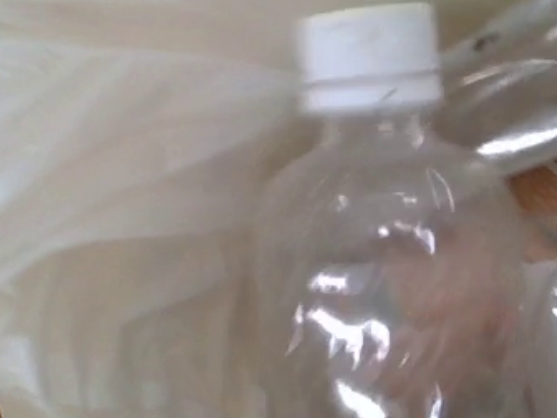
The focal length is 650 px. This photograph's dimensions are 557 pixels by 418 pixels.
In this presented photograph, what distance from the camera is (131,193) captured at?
0.525ft

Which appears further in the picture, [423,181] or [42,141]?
[423,181]

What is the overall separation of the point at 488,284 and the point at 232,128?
0.079 meters

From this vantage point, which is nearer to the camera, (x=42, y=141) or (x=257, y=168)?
(x=42, y=141)

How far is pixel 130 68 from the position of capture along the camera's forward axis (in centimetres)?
14.3

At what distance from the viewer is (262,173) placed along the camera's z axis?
210mm

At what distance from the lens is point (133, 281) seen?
6.89 inches

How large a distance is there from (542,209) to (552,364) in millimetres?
47

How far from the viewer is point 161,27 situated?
0.473 ft

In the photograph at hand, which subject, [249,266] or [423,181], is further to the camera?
[249,266]

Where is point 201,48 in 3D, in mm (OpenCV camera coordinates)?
(-19, -39, 157)

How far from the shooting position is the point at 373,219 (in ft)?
0.545

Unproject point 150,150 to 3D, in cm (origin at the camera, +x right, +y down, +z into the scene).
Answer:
(-3.1, -1.4, 15.9)

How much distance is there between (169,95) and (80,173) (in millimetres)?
29

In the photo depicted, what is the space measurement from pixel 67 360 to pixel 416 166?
0.096 m

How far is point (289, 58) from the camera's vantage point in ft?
0.601

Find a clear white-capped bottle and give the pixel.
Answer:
[372, 335]

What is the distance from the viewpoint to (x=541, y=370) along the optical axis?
163mm
